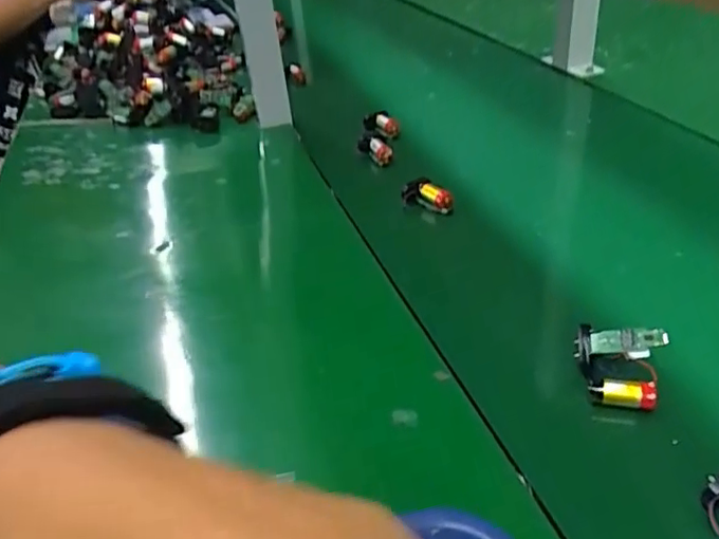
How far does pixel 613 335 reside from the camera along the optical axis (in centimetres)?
39.3

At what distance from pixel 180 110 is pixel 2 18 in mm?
805

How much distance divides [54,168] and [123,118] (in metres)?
0.167

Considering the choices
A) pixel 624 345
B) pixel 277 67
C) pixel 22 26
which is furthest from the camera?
pixel 22 26

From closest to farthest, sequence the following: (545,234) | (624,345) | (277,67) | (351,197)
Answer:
(624,345) < (351,197) < (545,234) < (277,67)

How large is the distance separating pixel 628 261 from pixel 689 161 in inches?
5.52

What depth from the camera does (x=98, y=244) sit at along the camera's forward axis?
0.567 metres

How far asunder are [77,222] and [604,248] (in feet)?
2.044

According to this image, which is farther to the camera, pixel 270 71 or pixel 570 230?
pixel 270 71

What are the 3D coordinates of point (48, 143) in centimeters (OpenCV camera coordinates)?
(-38.5, -15.6, 77.3)

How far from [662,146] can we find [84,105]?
757mm

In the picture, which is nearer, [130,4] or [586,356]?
[586,356]

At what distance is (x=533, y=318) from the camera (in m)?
0.842

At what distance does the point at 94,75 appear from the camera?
0.887m

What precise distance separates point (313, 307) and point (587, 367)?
0.386 meters

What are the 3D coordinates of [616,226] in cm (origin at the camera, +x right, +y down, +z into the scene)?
(32.8, -5.5, 79.8)

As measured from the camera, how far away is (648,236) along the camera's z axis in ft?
2.586

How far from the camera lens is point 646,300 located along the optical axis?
0.810 m

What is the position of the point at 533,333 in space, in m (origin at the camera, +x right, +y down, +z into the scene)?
(0.236, 0.087, 0.850)

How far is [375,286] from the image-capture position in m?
0.716

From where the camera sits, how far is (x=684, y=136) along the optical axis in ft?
2.438

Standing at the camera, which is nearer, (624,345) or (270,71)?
(624,345)

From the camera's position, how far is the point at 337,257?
0.699 meters
